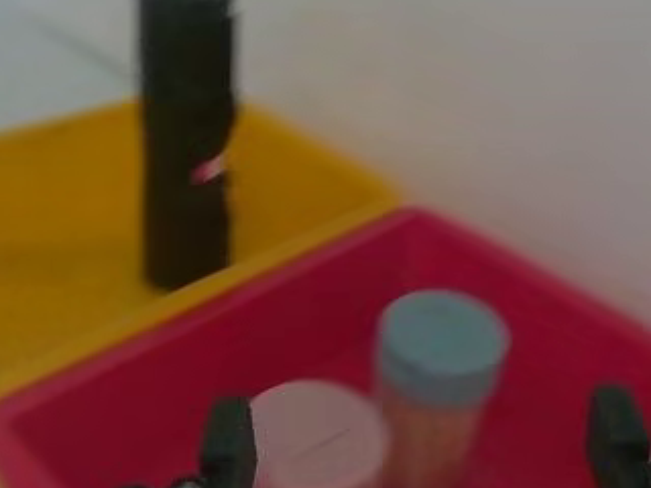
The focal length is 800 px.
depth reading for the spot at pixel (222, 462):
0.15 m
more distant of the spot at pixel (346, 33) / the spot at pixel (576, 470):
the spot at pixel (346, 33)
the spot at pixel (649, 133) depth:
0.36 m
